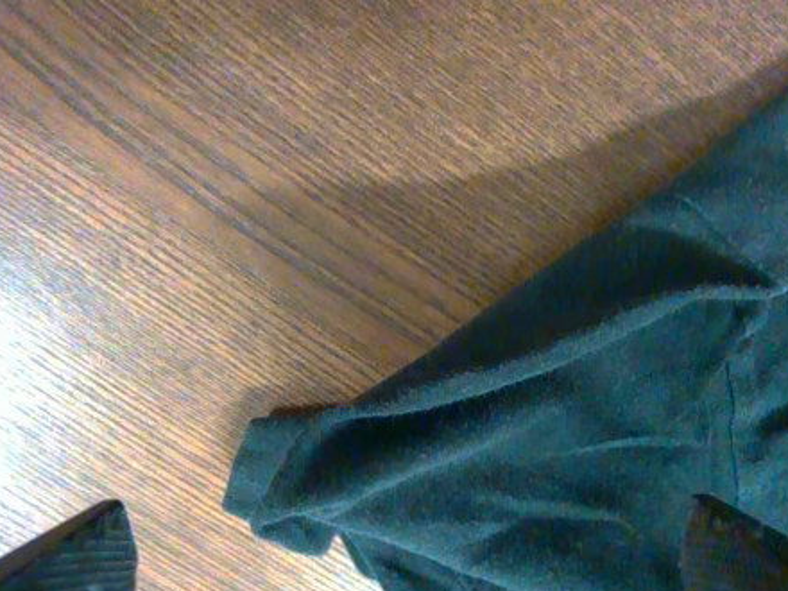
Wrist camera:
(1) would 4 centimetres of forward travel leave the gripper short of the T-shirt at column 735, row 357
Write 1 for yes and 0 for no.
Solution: 1
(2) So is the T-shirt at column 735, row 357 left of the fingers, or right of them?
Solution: Right.
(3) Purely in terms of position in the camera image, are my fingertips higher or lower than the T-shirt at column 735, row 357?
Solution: Lower.
